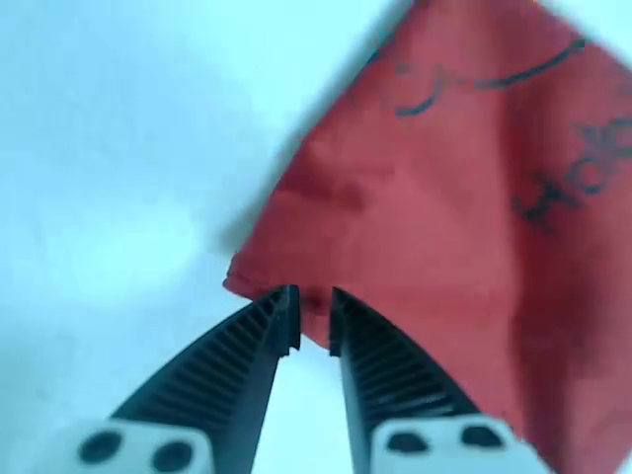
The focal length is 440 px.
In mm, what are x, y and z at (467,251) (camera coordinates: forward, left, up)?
(160, -50, -5)

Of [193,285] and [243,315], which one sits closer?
[243,315]

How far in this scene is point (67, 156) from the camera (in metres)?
0.14

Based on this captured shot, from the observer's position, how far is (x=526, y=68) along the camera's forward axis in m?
0.16

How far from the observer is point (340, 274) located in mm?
147

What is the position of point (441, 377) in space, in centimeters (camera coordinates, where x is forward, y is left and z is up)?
(9.3, -2.4, -2.9)

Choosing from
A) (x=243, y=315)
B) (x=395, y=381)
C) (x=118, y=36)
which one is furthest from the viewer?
(x=118, y=36)

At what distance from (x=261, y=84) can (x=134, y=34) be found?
42 millimetres

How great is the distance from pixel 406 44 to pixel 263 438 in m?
0.15

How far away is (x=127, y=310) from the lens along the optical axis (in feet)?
0.50

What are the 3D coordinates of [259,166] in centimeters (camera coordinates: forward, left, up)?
(15.4, 2.3, 2.5)

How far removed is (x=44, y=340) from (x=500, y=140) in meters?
0.17

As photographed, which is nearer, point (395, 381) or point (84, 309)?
point (395, 381)

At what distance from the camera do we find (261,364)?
104 millimetres

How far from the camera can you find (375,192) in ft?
0.48

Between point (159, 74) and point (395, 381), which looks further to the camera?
point (159, 74)

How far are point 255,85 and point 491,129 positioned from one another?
0.08 metres

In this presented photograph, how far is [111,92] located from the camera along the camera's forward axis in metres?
0.14

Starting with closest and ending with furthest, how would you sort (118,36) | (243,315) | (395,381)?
(395,381), (243,315), (118,36)

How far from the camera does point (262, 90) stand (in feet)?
0.50

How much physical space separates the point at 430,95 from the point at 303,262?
7.1 centimetres

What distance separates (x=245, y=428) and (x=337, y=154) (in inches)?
3.43

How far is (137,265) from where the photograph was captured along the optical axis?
15.1 cm
